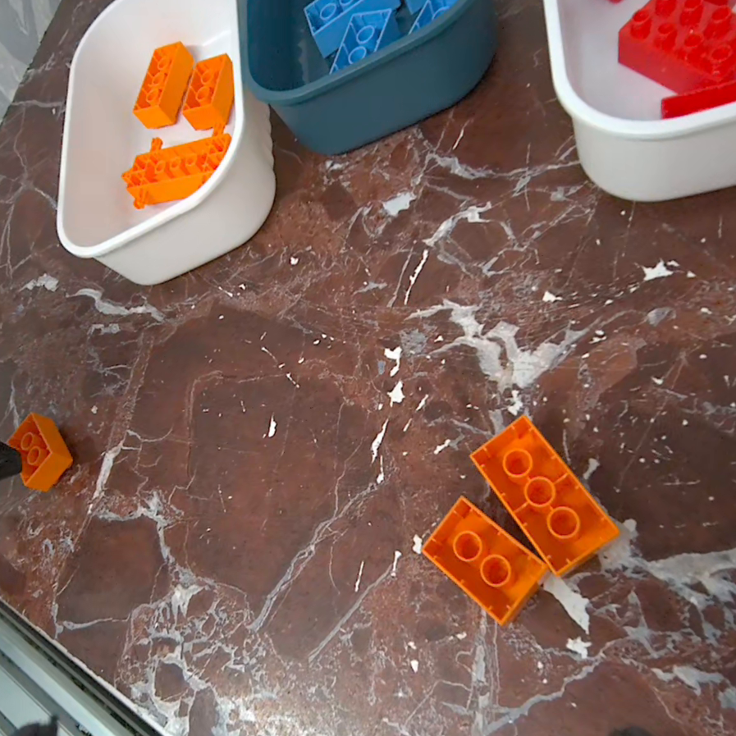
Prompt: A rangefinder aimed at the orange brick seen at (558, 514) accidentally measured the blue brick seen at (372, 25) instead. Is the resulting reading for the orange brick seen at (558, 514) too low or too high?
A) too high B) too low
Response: A

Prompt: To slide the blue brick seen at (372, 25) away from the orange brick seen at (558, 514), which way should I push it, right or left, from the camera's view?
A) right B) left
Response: B

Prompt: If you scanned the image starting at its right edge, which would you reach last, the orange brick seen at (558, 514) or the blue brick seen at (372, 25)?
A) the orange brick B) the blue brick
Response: B

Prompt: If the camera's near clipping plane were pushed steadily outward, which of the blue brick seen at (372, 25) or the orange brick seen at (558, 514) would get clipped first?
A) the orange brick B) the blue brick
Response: A

